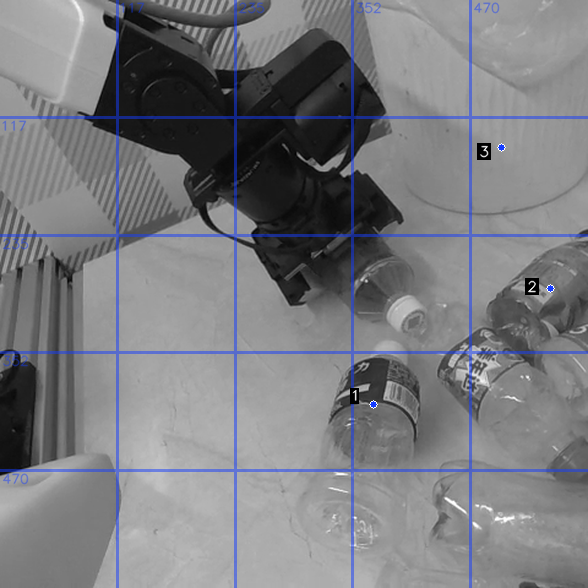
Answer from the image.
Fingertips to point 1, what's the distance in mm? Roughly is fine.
220
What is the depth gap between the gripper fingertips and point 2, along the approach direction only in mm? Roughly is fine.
250
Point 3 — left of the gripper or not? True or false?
False.
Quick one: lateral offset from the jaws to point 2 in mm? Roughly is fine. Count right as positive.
145
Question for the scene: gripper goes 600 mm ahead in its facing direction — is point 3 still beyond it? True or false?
False.
